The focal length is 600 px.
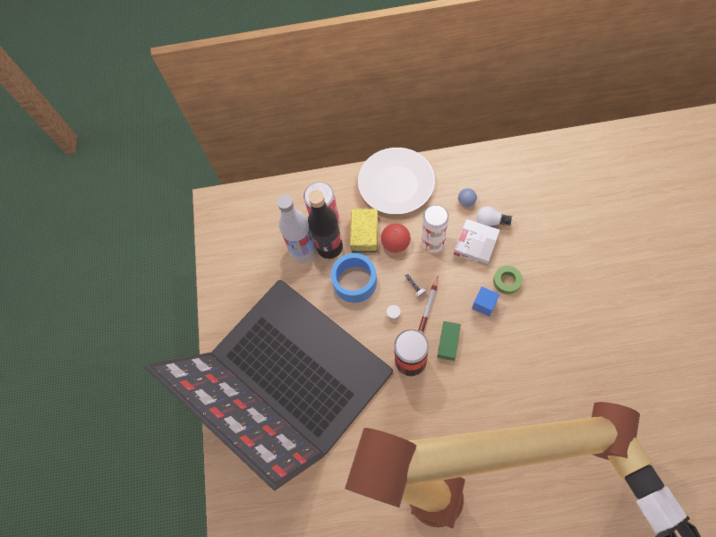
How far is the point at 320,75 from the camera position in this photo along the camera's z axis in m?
1.461

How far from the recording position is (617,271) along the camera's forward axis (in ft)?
4.232

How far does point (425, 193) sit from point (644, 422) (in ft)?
2.154

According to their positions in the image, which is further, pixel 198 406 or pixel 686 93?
pixel 686 93

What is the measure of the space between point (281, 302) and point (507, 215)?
1.756 ft

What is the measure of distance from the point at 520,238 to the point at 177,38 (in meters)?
1.824

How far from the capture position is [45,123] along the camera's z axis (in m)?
2.110

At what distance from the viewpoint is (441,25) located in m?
1.368

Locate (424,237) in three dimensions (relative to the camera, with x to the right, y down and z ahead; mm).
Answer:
(143, -66, 1284)

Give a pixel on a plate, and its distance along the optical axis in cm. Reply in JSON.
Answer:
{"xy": [396, 181], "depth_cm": 141.0}

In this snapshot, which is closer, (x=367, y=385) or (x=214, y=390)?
(x=214, y=390)

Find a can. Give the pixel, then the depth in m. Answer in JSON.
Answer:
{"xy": [411, 352], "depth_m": 1.129}

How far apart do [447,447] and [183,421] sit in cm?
124.0

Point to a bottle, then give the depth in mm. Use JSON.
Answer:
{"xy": [295, 231], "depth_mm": 1214}

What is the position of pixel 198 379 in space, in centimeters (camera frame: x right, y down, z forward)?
(-30.5, 21.3, 114.2)

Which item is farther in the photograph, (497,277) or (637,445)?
(497,277)

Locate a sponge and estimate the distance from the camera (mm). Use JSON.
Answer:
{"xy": [363, 230], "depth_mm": 1326}

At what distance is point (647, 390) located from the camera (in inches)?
46.85

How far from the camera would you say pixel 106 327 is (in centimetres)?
200.6

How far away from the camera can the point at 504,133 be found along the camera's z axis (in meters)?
1.808

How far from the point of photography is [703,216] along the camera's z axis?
4.348 feet
